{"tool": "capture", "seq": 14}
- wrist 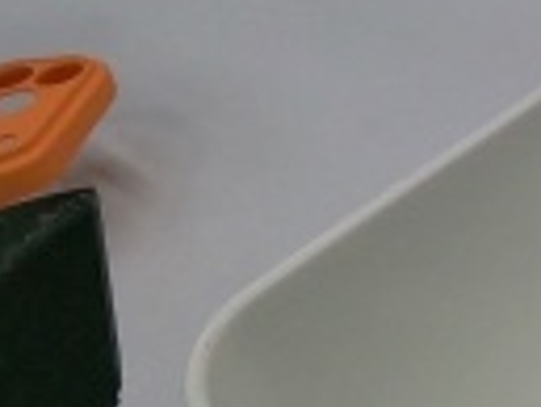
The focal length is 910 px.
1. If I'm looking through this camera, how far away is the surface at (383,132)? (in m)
0.344 m.
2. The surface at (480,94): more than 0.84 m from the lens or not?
No.
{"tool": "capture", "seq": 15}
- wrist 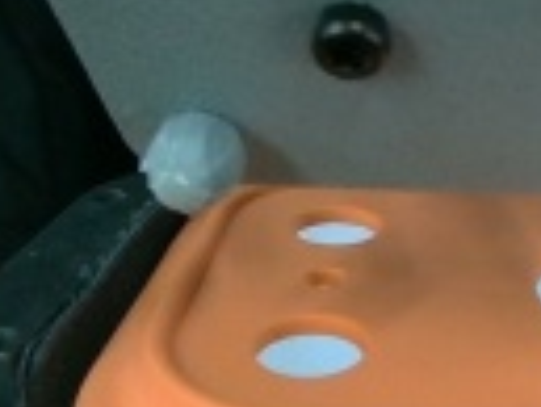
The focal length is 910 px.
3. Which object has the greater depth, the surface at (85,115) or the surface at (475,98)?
The surface at (85,115).
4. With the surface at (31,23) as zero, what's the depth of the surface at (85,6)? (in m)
-0.251 m.
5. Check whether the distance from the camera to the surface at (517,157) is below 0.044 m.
No.
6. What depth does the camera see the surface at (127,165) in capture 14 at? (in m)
0.361 m.
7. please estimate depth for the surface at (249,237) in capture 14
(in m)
0.311 m.
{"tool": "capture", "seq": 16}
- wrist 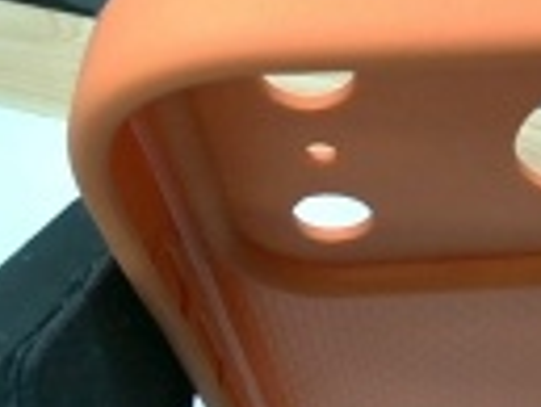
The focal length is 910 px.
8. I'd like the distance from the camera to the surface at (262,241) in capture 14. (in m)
0.306 m.
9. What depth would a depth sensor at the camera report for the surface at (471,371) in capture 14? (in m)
0.189 m.
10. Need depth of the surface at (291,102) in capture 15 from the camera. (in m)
0.064 m.
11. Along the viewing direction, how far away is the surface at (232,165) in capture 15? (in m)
0.066 m.
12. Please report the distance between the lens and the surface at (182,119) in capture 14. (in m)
0.382 m.
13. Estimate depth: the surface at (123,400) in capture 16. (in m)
0.083 m.
